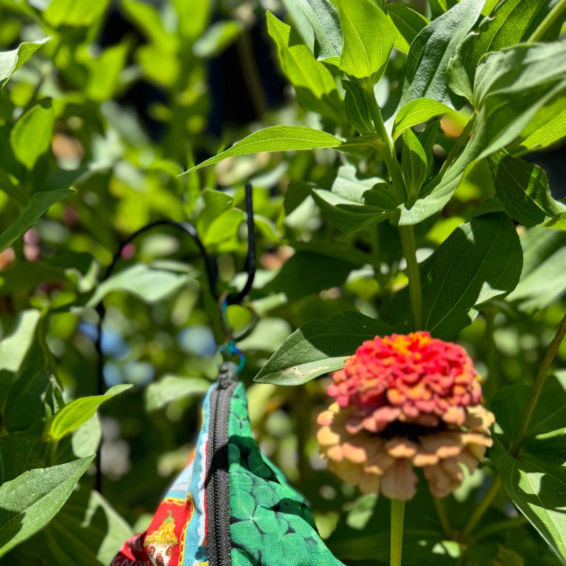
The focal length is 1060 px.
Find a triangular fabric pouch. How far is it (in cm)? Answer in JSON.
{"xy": [230, 562], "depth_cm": 41.0}
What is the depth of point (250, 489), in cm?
42.6
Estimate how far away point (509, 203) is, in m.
0.43
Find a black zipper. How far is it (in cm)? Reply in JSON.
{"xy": [221, 515], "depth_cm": 41.7}
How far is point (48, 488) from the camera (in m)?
0.41
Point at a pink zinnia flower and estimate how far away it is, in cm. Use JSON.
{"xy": [405, 417], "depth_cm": 35.4}
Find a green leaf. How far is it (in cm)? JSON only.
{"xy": [275, 141], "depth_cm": 41.7}
